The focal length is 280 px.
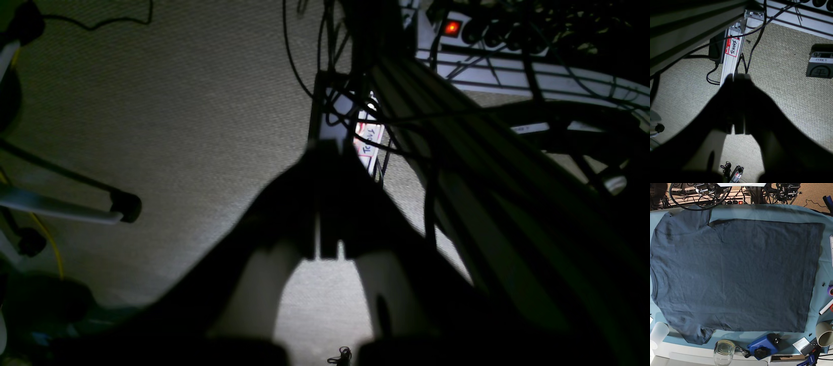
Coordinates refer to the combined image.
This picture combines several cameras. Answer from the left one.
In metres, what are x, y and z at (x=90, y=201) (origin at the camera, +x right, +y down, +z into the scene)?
(-0.658, 0.041, 0.747)

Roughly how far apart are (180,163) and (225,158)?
11.6 centimetres

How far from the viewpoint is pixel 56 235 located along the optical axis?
82.2 centimetres

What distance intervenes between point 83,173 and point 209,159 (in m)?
0.341

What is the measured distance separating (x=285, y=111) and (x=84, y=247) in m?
0.797

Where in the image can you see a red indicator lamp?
[452, 27]

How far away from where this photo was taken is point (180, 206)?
755mm

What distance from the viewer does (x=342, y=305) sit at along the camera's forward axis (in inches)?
39.76

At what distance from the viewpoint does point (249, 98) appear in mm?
584

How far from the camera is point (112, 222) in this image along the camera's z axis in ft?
2.400

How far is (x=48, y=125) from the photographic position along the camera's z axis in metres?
0.630

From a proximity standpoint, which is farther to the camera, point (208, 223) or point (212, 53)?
point (208, 223)

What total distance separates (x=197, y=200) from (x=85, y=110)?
1.030 ft

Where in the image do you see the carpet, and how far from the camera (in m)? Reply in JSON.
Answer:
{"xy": [203, 128], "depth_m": 0.625}

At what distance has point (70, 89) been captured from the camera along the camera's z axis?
1.921ft

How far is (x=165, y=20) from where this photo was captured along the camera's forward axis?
0.510 metres

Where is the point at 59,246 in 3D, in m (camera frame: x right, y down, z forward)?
(-0.848, 0.190, 0.850)

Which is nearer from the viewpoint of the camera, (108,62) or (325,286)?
(108,62)
